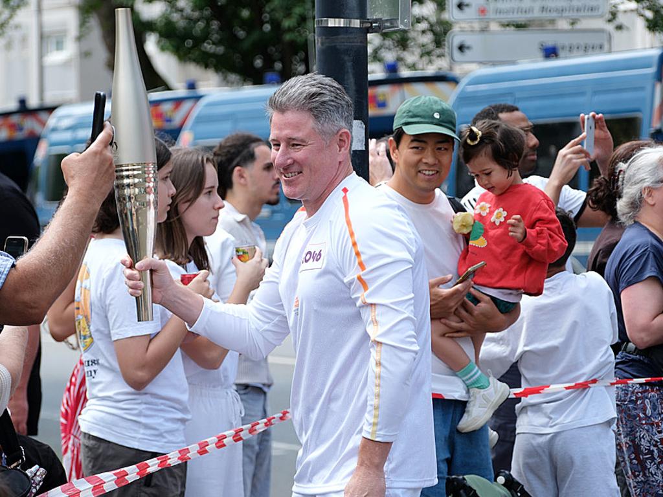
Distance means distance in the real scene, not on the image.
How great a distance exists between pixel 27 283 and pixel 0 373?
0.82 metres

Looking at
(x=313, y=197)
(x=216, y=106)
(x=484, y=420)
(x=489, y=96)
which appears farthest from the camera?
(x=216, y=106)

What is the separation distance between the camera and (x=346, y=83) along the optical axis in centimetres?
835

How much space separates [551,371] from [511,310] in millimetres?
794

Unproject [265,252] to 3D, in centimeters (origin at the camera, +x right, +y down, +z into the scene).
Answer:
(-35, 2, 1170)

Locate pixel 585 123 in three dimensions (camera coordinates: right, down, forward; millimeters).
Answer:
(1213, -598, 10461)

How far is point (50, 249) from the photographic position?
5.20 meters

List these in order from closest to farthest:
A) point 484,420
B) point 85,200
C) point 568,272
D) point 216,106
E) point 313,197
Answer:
point 85,200
point 313,197
point 484,420
point 568,272
point 216,106

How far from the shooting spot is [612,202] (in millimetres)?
10180

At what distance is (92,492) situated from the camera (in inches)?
278

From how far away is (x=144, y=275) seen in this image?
21.0 ft

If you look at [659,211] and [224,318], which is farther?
[659,211]

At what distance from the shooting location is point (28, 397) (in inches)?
422

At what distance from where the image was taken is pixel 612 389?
9.12 meters

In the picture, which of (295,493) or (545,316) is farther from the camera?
(545,316)

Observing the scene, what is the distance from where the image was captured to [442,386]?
26.1 ft

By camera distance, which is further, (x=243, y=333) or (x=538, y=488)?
(x=538, y=488)

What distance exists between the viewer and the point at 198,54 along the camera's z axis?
41.1m

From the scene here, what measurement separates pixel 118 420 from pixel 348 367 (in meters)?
2.01

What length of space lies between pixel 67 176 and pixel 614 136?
16723mm

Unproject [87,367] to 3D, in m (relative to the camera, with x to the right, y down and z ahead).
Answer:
(-0.91, 0.44, 8.20)

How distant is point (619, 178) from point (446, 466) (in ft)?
7.59

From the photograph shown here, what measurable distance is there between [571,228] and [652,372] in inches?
27.7
